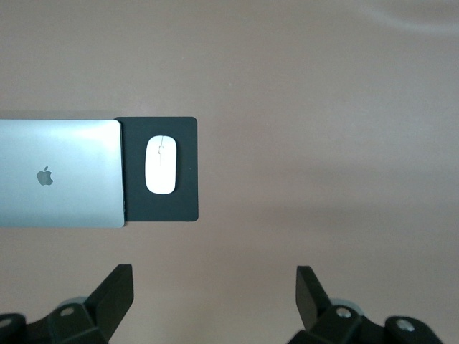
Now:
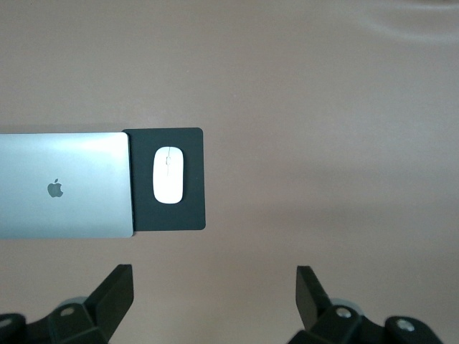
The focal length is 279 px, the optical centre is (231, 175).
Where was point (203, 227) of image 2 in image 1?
[196, 219]
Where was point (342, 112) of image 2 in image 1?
[340, 103]
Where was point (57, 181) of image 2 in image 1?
[46, 169]
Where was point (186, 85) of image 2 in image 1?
[181, 73]
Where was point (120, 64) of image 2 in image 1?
[113, 50]
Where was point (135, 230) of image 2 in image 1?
[127, 220]
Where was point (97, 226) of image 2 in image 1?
[88, 216]
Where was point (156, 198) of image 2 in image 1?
[148, 188]
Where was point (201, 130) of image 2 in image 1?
[195, 119]
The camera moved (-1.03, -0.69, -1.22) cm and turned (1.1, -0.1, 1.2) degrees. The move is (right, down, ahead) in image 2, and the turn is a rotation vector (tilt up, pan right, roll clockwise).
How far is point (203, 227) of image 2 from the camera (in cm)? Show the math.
In image 1: (196, 219)
Lens distortion: small
Without the rotation = (196, 219) rotated by (-1.1, 0.1, -1.2) degrees = (197, 225)
Disparity in x = 197 - 203 = -6 px, too small to triangulate
Depth: about 57.1 cm
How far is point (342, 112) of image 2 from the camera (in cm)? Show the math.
In image 1: (340, 103)
Lens distortion: small
Without the rotation = (340, 103) rotated by (-1.1, 0.1, -1.2) degrees = (339, 106)
Disparity in y = 106 - 112 = -6 px, too small to triangulate
Depth: about 55.4 cm
